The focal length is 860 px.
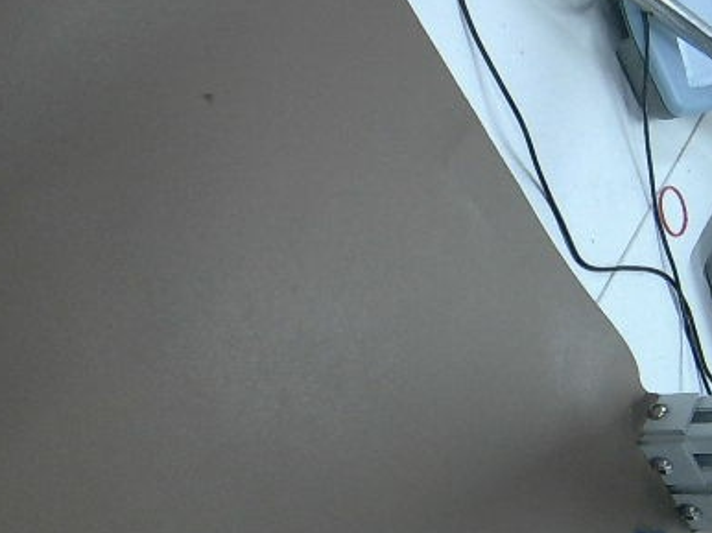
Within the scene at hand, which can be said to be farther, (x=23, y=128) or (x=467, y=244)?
(x=467, y=244)

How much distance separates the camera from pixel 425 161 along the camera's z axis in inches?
13.96

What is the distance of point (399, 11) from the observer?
14.17 inches

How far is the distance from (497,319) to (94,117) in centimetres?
19.0

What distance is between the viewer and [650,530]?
1.356 ft

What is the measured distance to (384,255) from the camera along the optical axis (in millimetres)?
329

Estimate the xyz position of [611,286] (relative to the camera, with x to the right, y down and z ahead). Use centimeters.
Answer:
(18.0, 1.5, 62.9)

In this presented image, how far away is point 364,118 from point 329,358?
0.315 ft

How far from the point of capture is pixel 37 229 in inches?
9.33

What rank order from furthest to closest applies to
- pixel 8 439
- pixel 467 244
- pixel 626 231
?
pixel 626 231 > pixel 467 244 > pixel 8 439

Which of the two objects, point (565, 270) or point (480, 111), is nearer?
point (565, 270)

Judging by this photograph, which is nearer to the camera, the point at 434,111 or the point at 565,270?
the point at 434,111

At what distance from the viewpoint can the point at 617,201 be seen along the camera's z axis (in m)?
0.653

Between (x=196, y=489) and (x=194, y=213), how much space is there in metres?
0.087

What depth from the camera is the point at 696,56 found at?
27.56 inches

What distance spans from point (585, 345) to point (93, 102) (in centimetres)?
25.3

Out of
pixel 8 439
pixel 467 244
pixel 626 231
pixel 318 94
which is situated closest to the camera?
pixel 8 439

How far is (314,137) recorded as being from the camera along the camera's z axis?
31.6 centimetres

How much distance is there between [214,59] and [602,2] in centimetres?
47.8

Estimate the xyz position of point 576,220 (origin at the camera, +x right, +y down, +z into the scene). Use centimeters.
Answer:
(15.2, -3.2, 61.5)

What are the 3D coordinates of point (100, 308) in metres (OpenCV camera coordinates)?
(-0.075, 0.012, 0.246)

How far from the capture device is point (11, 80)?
9.45 inches

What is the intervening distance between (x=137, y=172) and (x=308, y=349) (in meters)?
0.084
